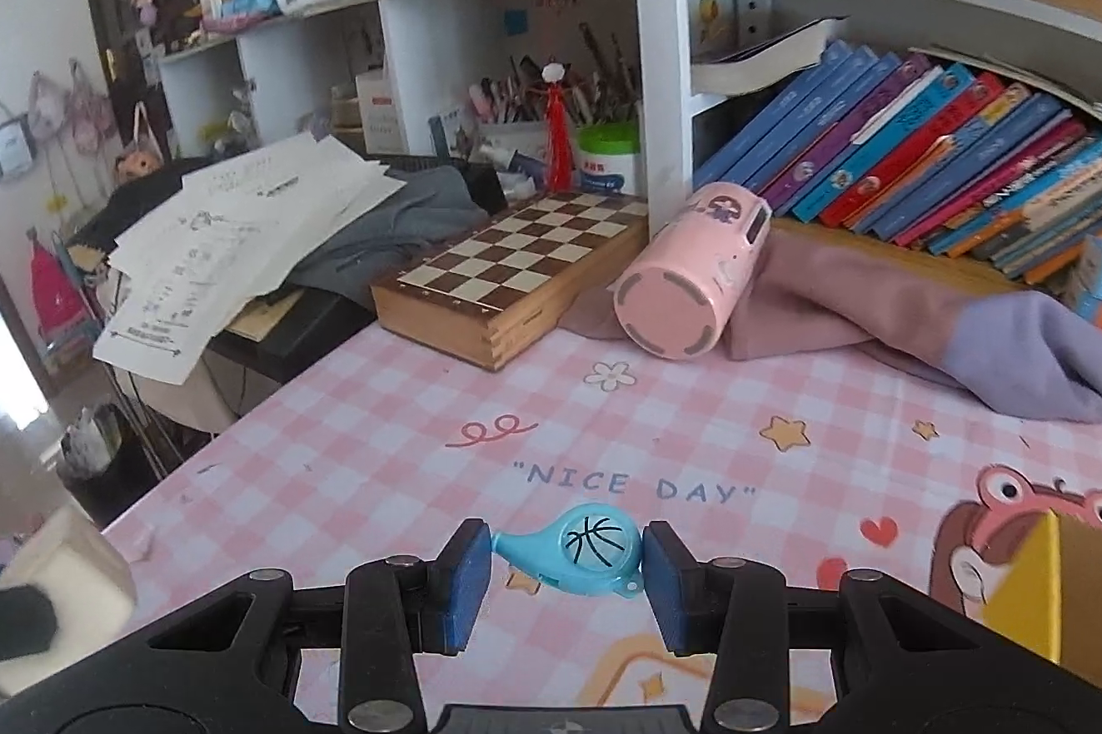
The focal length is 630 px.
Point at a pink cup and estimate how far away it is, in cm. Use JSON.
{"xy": [692, 275], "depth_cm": 42.6}
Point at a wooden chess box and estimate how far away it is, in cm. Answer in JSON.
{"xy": [517, 275], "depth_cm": 51.8}
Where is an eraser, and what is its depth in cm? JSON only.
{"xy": [67, 583], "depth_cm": 12.1}
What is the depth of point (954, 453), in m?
0.375
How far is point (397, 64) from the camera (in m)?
0.735
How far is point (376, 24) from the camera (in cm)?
99.4
